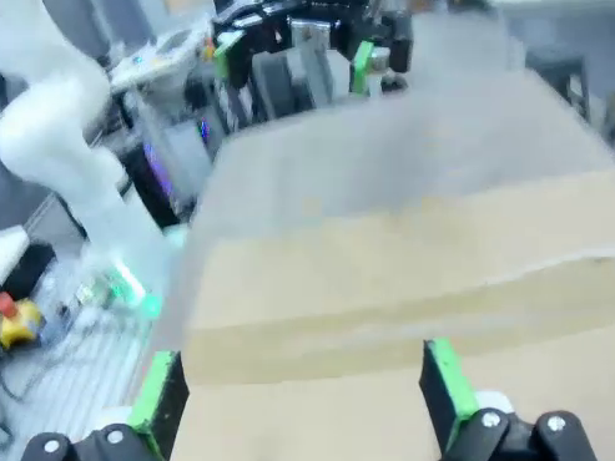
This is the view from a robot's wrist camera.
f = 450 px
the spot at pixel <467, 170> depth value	21.8 inches
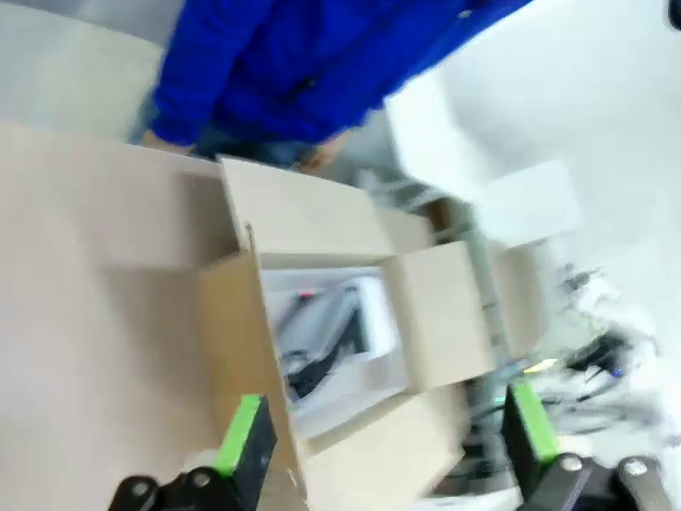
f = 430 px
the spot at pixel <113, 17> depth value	59.1 inches
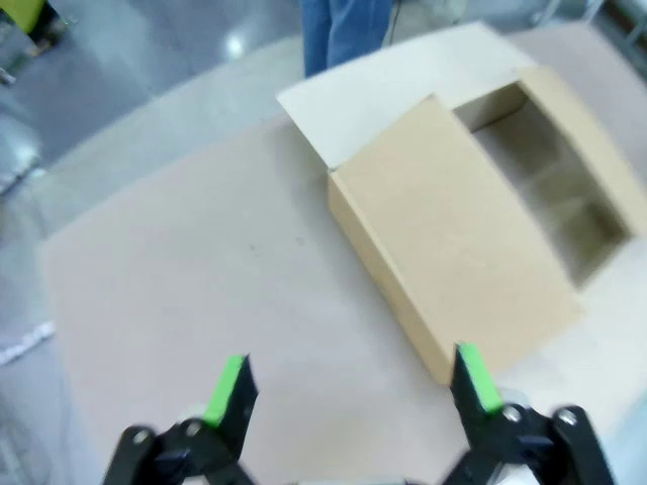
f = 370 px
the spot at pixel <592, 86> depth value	20.2 inches
